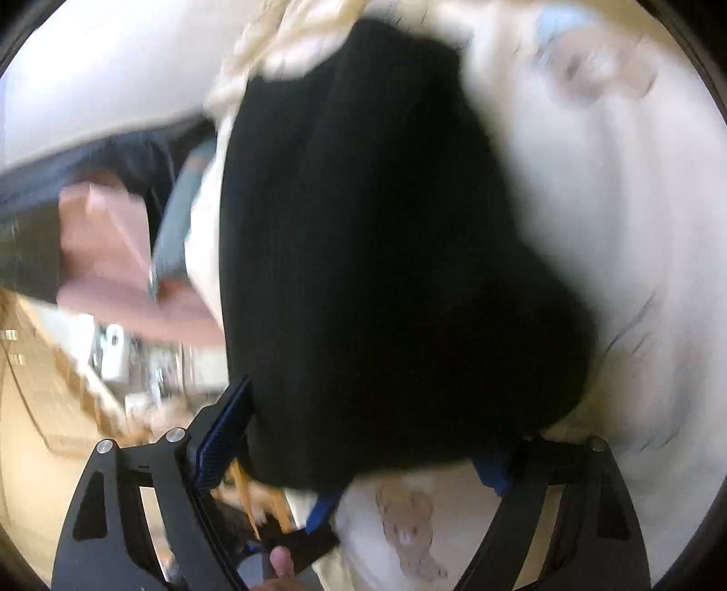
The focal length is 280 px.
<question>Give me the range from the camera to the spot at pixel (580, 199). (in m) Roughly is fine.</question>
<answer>About 0.06 m.</answer>
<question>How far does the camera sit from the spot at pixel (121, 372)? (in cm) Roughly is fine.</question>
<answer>About 195 cm.</answer>
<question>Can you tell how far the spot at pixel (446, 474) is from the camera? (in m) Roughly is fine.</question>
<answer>About 0.10 m.</answer>
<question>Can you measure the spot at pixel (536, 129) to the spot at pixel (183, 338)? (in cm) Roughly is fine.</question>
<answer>About 92 cm.</answer>
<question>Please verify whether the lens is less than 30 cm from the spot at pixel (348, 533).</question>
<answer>Yes.</answer>
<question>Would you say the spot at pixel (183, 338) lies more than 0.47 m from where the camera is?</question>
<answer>Yes.</answer>
